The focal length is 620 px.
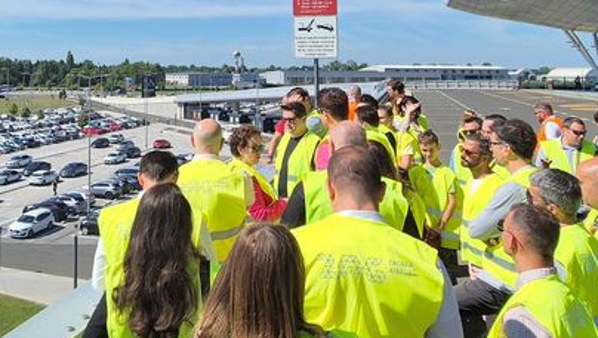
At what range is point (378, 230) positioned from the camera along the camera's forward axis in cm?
263

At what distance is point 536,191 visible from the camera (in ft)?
11.6

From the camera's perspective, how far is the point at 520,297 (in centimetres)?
269

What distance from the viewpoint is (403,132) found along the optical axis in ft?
24.1

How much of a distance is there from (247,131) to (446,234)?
7.38ft

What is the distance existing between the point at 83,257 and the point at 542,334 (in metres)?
29.8

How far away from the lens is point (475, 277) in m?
4.76

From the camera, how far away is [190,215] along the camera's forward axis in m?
2.45

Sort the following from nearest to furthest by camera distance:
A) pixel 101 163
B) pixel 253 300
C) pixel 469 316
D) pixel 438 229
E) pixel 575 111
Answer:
pixel 253 300, pixel 469 316, pixel 438 229, pixel 575 111, pixel 101 163

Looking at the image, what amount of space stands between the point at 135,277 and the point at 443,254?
5.02 m

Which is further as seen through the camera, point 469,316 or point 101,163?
point 101,163

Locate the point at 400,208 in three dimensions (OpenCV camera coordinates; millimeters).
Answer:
(564, 235, 4061)

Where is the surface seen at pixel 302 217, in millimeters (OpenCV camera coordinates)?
(-19, 325, 4360)

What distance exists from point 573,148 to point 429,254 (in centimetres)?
595

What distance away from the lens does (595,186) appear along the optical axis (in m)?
3.85

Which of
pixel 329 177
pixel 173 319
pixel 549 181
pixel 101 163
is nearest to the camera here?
pixel 173 319

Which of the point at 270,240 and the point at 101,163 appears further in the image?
the point at 101,163

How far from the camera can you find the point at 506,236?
2.88m

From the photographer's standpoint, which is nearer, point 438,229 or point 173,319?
point 173,319

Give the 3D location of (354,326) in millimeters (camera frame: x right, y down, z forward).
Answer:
(182, 607, 2533)

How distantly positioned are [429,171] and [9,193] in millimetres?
45907

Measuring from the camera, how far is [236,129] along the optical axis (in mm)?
5693

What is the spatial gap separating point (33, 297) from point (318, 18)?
19.3m
